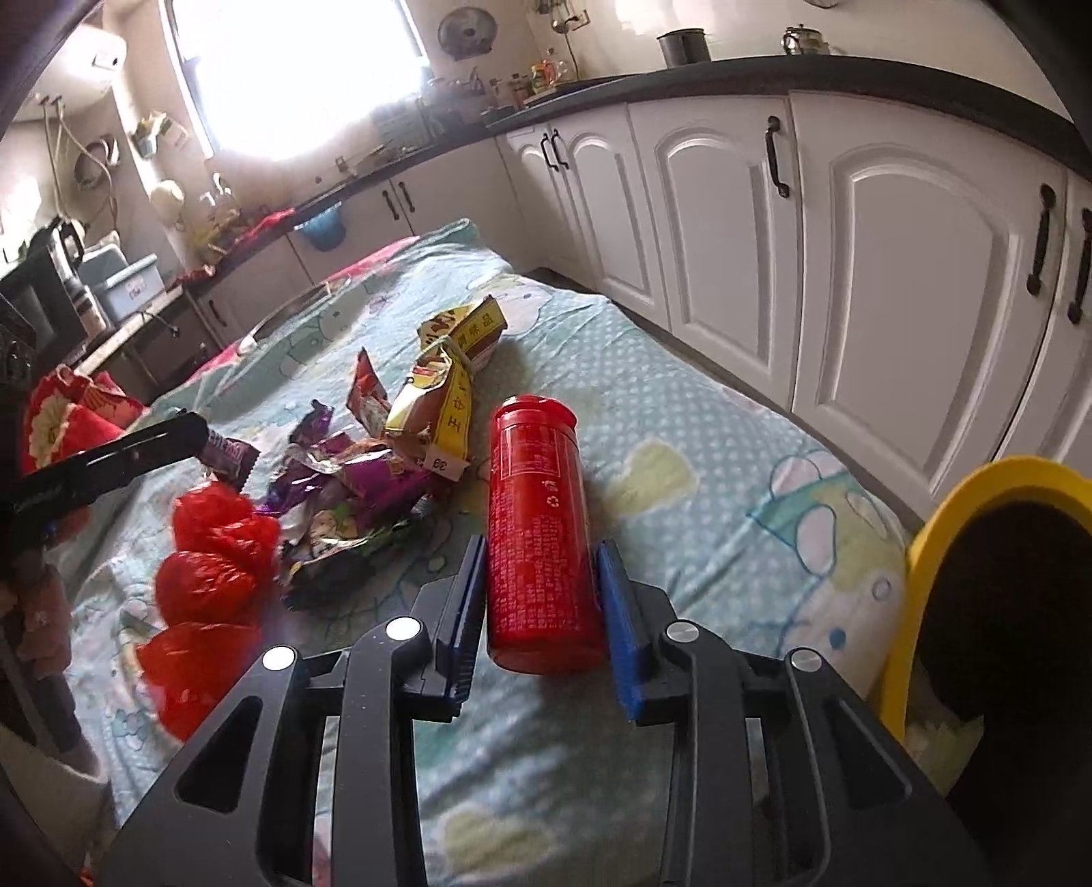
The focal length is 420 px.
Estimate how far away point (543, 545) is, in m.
0.109
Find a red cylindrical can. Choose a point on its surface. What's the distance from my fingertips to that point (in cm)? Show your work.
Where the fingertips would meet: pixel (546, 562), depth ~ 12.9 cm
Red cylindrical can: pixel (544, 608), depth ~ 9.6 cm
Ahead = object depth - fingertip depth = 9.6 - 12.9 = -3.3 cm
Right of the fingertips ~ -0.1 cm
Down from the fingertips ~ 0.2 cm
Distance = sqrt(ahead**2 + right**2 + down**2) = sqrt((-3.3)**2 + (-0.1)**2 + 0.2**2) = 3.3 cm
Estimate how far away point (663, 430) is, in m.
0.168
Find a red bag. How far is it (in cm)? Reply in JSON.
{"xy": [198, 586], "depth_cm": 12.1}
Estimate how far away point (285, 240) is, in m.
1.141
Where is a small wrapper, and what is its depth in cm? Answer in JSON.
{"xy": [430, 411], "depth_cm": 17.0}
